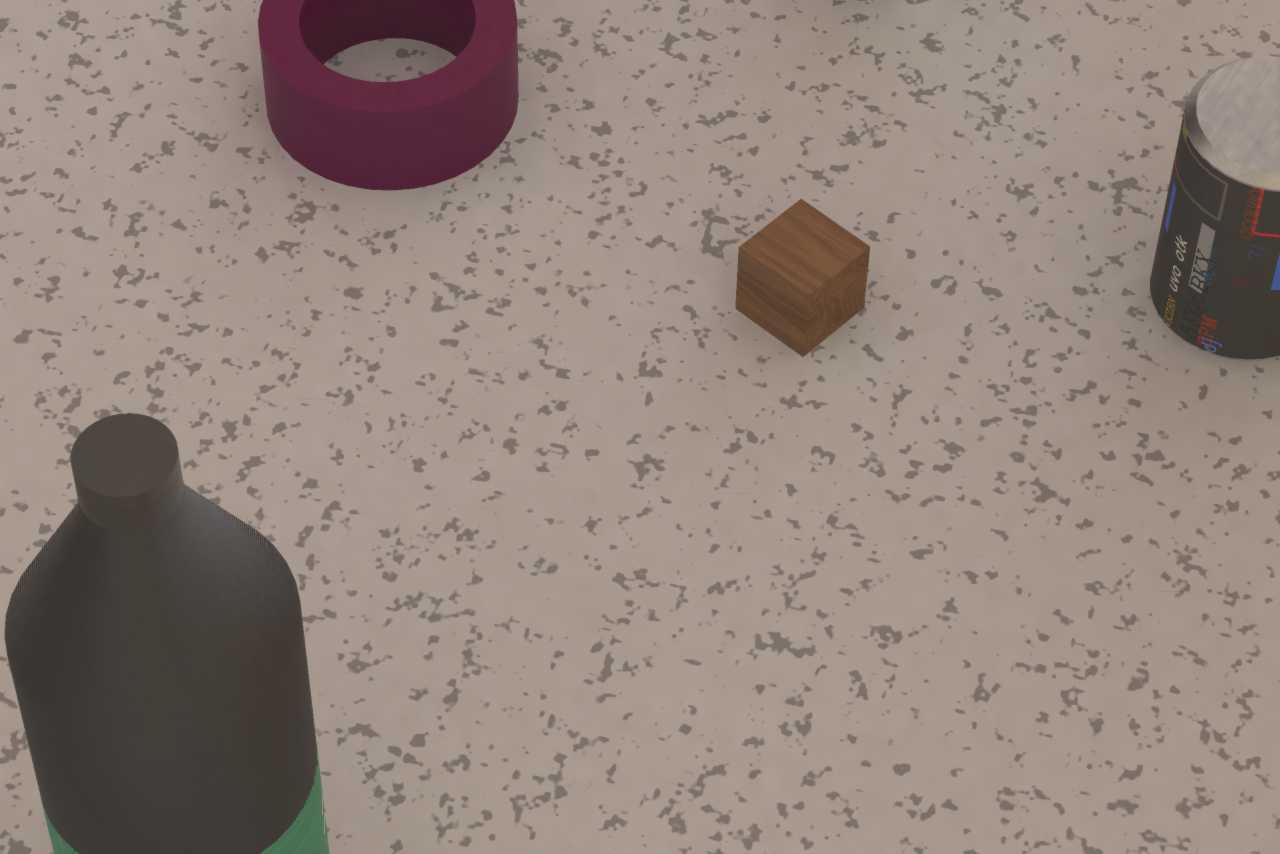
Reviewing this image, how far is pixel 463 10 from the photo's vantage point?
142.6 cm

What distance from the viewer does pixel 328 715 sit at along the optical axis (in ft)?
4.04

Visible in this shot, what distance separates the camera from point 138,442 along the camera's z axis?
0.92 metres

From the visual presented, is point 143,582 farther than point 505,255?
No

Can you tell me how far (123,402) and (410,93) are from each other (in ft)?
0.59

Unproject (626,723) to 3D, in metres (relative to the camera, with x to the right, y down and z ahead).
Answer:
(-0.005, 0.112, 1.231)

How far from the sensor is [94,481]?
906 mm

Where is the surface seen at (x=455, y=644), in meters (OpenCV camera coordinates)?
(-0.071, 0.084, 1.253)

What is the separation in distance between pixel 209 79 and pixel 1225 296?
0.46m

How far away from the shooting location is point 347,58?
1.45 m

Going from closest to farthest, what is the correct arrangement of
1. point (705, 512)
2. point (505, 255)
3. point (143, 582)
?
point (143, 582) < point (705, 512) < point (505, 255)

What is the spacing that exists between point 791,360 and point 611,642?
0.527 feet

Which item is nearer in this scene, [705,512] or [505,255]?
[705,512]

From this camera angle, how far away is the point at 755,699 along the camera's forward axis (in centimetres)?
123.9

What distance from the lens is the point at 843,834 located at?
1202 millimetres

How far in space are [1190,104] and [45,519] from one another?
1.579 ft

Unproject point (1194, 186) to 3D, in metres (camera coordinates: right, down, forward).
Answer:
(0.219, -0.095, 1.290)

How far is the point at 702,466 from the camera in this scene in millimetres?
1310

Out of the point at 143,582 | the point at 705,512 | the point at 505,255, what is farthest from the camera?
the point at 505,255

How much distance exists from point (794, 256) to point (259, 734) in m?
0.43

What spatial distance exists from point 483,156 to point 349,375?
0.13m

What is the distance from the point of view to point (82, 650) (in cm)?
93.8
